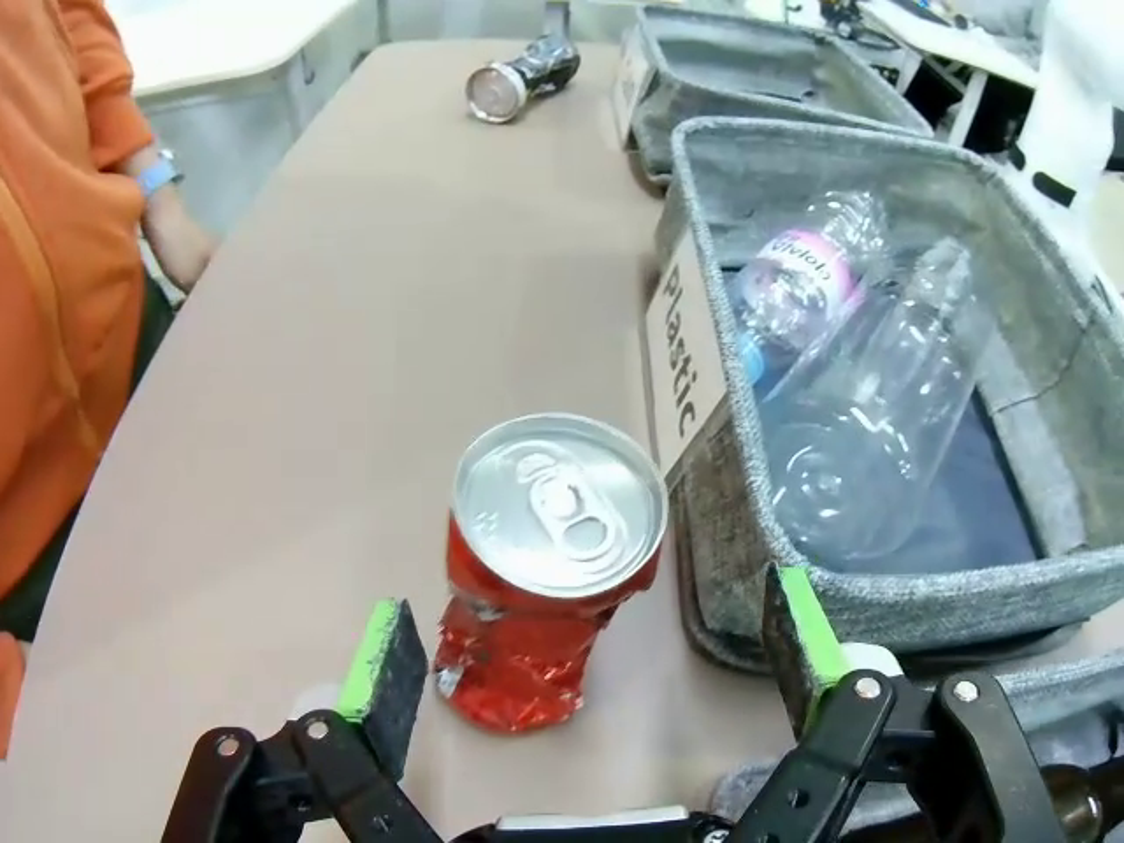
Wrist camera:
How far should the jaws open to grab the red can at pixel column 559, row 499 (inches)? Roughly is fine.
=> around 2 inches
